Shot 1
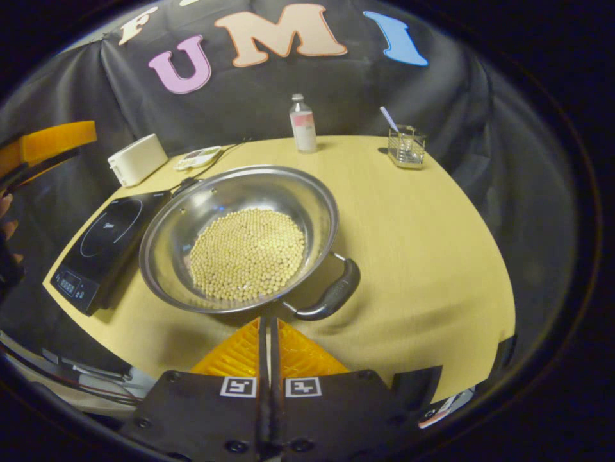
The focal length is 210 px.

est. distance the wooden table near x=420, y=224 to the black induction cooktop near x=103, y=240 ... 61.4 centimeters.
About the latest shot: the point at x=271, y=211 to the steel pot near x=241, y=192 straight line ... 7.1 centimeters.
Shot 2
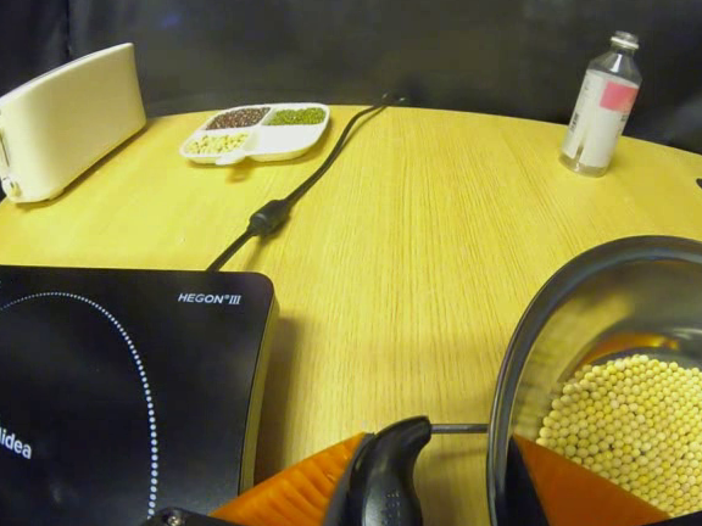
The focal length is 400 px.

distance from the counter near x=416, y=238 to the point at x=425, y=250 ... 1.5 centimeters.
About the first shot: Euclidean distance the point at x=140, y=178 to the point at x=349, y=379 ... 84.9 centimeters.
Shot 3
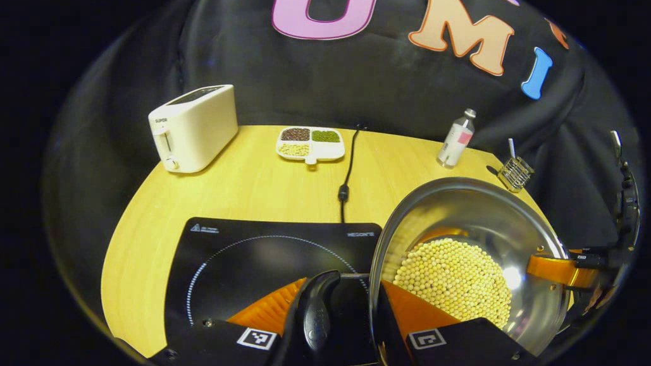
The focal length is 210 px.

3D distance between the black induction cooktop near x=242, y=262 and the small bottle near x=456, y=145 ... 52.1 centimeters.
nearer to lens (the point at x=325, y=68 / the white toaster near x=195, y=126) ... The white toaster near x=195, y=126.
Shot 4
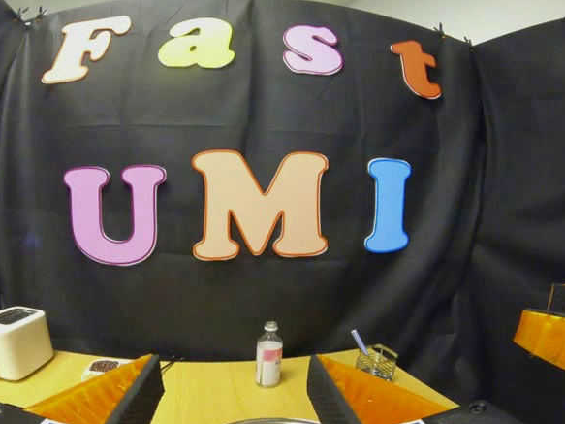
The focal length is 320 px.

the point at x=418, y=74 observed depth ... 90.7 centimeters.
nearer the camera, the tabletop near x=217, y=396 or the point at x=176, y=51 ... The tabletop near x=217, y=396.
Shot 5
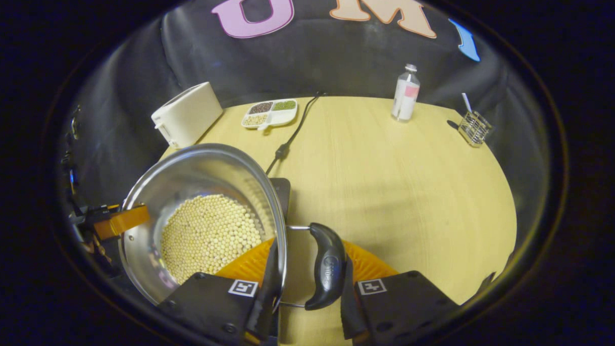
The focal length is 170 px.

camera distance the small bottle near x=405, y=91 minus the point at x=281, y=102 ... -17.0 centimeters.
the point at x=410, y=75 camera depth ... 27.9 centimeters.
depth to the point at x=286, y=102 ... 47.8 centimeters.
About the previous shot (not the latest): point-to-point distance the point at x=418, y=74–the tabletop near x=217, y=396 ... 121.8 centimeters.
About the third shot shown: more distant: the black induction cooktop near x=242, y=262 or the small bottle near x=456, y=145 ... The small bottle.
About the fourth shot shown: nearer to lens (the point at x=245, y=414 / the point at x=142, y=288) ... The point at x=245, y=414.
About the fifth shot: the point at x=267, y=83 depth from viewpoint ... 49.4 centimeters.
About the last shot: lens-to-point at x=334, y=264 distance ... 8.9 centimeters.
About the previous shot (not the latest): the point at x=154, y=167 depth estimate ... 74.6 centimeters.
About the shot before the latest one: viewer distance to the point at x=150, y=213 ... 74.2 centimeters.
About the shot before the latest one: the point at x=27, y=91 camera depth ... 67.2 centimeters.
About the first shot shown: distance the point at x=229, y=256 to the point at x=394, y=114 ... 72.7 centimeters.
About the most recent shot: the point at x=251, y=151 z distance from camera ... 35.9 centimeters.
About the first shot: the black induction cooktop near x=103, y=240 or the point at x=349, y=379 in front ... The point at x=349, y=379.
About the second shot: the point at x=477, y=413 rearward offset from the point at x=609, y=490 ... 9.9 centimeters.
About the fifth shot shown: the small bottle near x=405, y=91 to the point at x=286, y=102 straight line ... 36.0 centimeters.
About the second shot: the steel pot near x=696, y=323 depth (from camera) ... 15.8 centimeters.
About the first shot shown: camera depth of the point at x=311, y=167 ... 50.2 centimeters.
